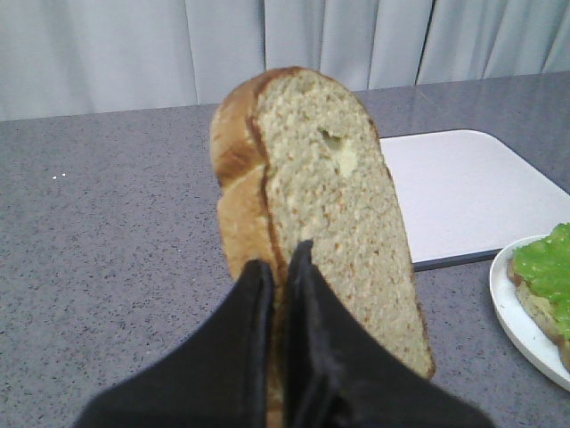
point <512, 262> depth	40.2 centimeters
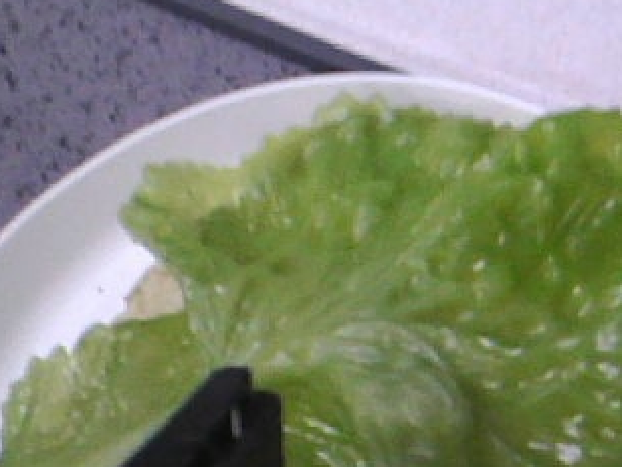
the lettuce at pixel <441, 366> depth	17.0 centimeters
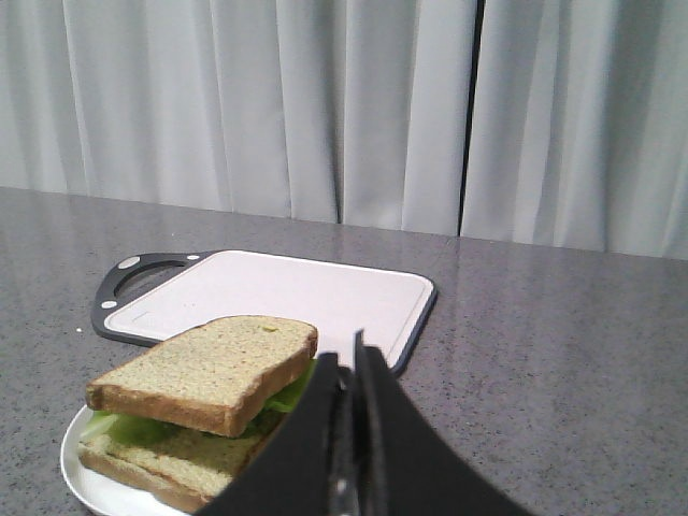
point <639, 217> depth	72.4 centimeters
